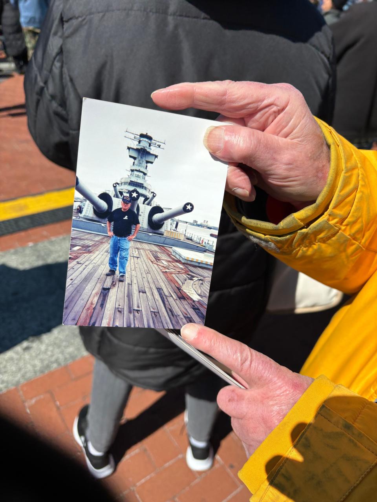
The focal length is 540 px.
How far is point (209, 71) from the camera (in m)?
0.425
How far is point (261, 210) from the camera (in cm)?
44.4
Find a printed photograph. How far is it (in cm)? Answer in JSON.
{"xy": [141, 218], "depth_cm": 37.1}
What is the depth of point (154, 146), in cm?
35.8
